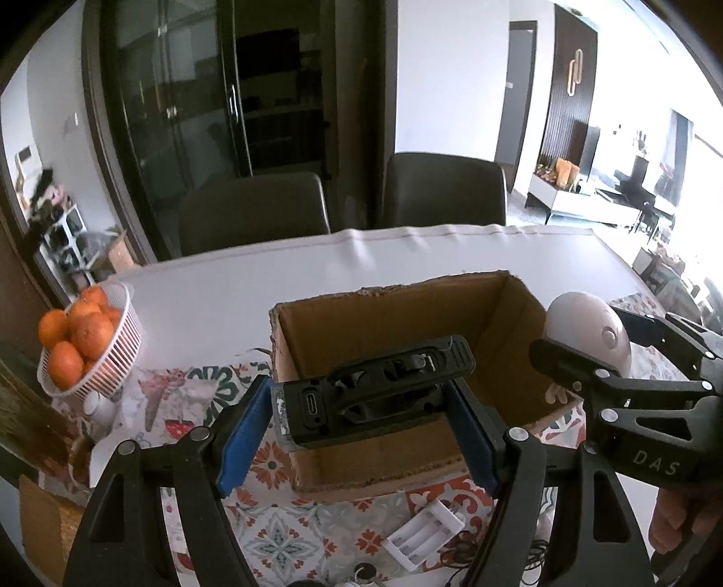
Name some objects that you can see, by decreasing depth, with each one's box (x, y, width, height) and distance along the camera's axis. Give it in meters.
- brown cardboard box: [556, 158, 23, 33], 1.755 m
- black chair: [376, 153, 131, 75], 0.712 m
- black chair: [179, 172, 151, 84], 0.558 m
- brown cardboard box: [270, 272, 301, 230], 0.279 m
- white plastic battery holder: [382, 499, 83, 73], 0.208 m

